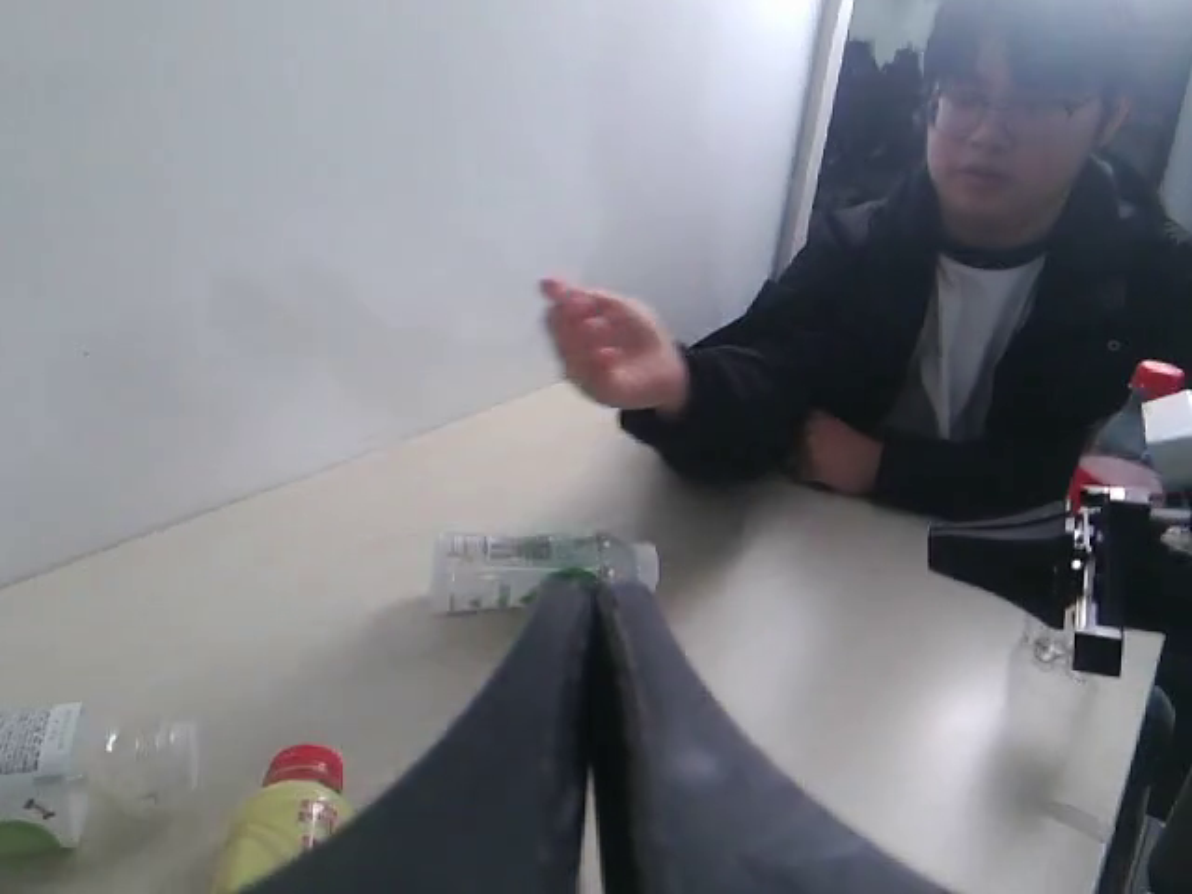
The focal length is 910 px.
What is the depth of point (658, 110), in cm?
119.0
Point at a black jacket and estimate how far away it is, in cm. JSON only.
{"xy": [826, 339], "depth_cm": 97.3}
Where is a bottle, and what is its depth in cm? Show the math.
Position in the image: (481, 572)
Edge pixels: (434, 572), (658, 572)
Size in the image = 658 - 434 = 224 px
True size: about 17.5 cm
Distance = focal length * true size / size in the image = 910 * 17.5 / 224 = 71.1 cm
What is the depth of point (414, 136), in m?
0.87
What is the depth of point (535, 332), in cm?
111.7
